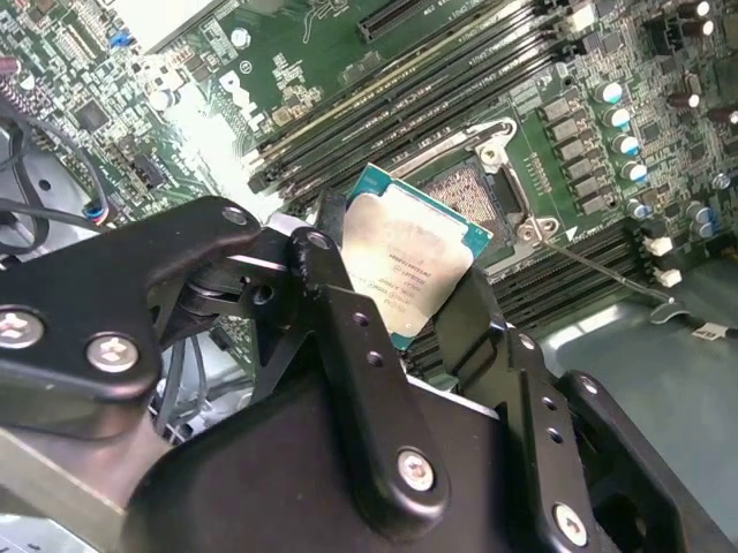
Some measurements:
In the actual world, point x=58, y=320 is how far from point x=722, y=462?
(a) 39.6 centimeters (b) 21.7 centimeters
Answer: (b) 21.7 centimeters
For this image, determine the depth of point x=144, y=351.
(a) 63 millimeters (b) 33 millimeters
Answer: (a) 63 millimeters
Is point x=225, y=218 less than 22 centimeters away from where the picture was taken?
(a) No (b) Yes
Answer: (b) Yes
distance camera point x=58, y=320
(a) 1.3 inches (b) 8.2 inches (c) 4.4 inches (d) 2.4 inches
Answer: (d) 2.4 inches
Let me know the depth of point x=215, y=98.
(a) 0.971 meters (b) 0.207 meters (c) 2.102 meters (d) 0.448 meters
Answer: (b) 0.207 meters
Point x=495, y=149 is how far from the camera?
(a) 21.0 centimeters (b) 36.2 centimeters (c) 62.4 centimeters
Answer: (a) 21.0 centimeters
